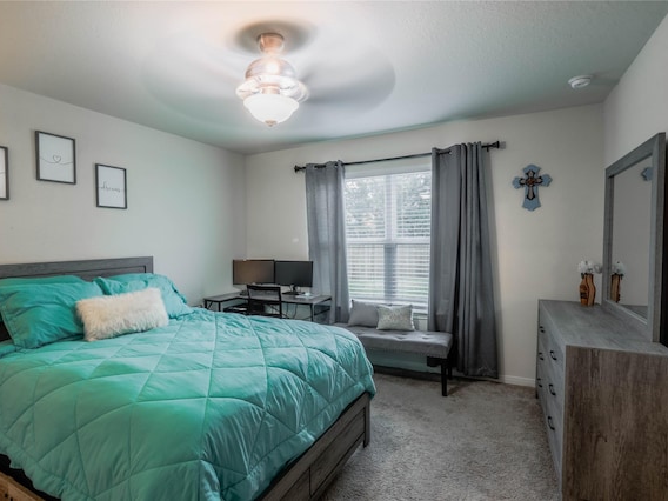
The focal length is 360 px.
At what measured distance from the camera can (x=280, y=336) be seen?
7.52ft

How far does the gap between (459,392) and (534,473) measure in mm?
1137

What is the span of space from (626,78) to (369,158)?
2197mm

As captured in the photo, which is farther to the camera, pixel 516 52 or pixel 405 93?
pixel 405 93

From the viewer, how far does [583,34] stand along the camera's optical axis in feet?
6.88

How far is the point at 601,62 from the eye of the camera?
2.44 meters

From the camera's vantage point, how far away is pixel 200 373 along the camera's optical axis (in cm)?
165

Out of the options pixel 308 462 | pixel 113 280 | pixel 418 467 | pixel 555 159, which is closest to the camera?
pixel 308 462

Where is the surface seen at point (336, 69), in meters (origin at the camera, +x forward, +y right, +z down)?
(2.43, 0.01, -1.21)

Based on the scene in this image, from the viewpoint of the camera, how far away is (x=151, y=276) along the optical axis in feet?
10.3

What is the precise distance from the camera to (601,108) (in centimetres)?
321

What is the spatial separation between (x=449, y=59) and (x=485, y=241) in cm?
179

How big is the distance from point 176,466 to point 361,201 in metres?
3.42

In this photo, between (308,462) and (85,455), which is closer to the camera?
(85,455)

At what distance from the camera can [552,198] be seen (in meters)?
3.39

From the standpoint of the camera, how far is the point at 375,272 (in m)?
4.16

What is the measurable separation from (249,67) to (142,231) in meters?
2.17

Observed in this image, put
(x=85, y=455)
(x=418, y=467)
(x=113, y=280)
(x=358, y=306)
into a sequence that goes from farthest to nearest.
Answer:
(x=358, y=306) > (x=113, y=280) > (x=418, y=467) > (x=85, y=455)

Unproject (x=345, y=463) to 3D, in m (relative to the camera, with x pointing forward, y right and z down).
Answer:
(2.21, 0.06, 1.30)

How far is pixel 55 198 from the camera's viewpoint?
2.80m

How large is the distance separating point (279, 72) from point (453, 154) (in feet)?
6.92

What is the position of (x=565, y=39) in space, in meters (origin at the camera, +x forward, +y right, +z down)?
(2.14, 1.31, -1.21)

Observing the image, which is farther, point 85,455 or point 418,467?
point 418,467
